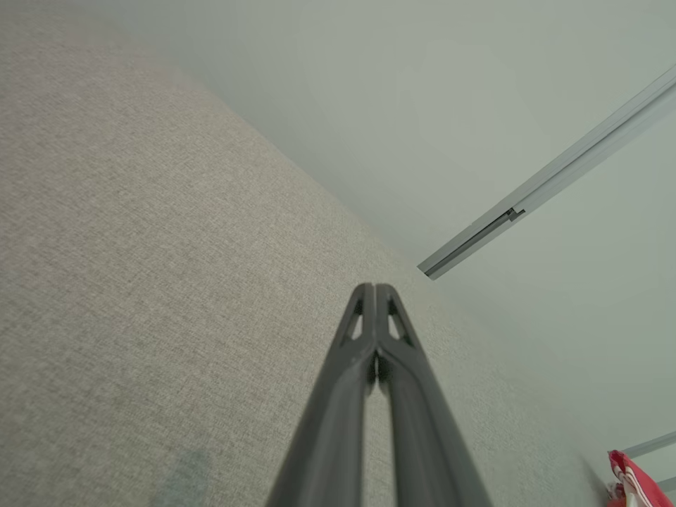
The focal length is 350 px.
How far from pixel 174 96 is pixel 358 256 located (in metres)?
0.21

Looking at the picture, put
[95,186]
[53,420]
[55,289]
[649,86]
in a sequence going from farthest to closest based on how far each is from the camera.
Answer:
[649,86], [95,186], [55,289], [53,420]

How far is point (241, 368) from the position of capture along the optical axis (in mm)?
190

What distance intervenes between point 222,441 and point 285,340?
0.06 metres

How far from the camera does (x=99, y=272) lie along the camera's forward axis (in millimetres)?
177

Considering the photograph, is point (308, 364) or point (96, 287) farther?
point (308, 364)

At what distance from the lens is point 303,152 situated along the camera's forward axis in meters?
0.61

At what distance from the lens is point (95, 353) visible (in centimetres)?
15.7

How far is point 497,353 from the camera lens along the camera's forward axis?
15.86 inches

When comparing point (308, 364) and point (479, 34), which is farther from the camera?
point (479, 34)

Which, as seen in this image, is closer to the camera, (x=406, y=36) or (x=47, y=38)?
(x=47, y=38)

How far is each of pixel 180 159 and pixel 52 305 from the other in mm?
133

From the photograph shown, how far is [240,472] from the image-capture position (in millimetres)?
162

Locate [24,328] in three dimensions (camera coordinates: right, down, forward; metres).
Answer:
(-0.123, 0.030, 0.148)

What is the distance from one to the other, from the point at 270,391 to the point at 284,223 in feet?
0.44

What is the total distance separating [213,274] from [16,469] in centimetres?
11.4

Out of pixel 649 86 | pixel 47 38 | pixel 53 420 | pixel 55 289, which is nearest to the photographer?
pixel 53 420

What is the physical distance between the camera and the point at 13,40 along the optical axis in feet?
0.77

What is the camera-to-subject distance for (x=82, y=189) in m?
0.20

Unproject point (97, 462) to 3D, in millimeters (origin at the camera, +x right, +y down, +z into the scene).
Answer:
(-90, 79, 139)

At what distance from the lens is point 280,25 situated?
0.53 metres

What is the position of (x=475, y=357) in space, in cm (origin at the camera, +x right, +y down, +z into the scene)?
(14.6, 11.1, 35.8)

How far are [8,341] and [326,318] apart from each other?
0.16m
